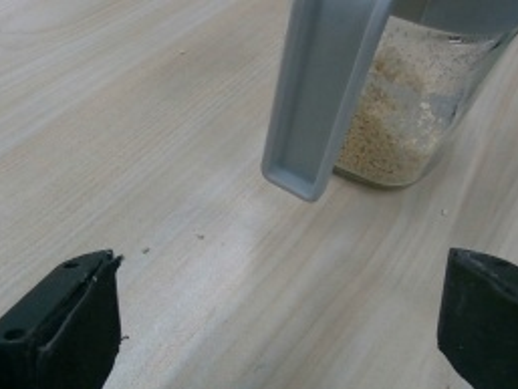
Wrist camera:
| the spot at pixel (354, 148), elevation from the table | 1.9 centimeters |
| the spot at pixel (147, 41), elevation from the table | 0.0 centimeters |
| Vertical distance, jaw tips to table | 3.5 centimeters |
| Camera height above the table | 13.2 centimeters |
